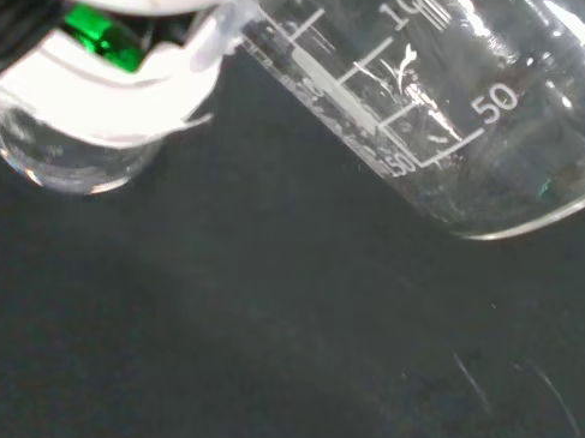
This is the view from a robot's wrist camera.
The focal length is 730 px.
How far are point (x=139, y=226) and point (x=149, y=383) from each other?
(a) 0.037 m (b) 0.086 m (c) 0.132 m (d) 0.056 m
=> (d) 0.056 m
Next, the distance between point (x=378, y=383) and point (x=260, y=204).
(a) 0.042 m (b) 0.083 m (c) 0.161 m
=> (b) 0.083 m
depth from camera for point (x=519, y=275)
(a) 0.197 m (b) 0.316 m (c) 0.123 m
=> (b) 0.316 m
